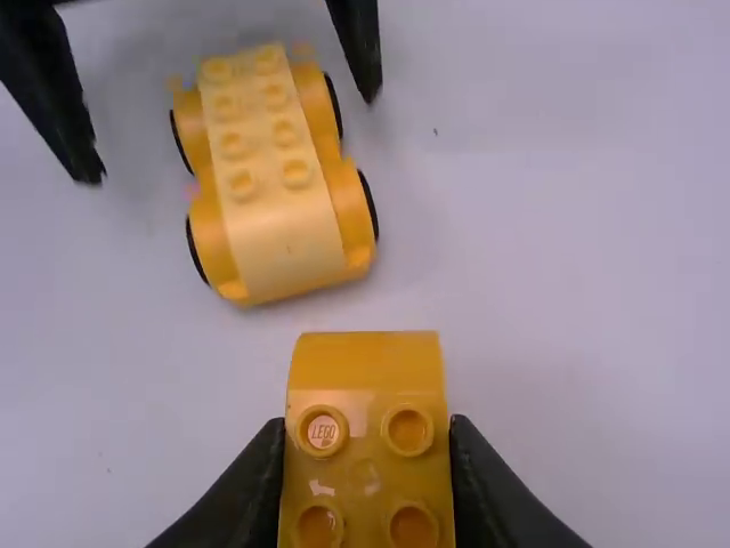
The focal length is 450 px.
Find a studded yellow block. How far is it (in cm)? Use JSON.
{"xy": [366, 453], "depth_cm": 8.3}
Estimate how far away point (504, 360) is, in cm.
15.2
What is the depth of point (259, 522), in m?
0.069
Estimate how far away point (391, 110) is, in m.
0.195
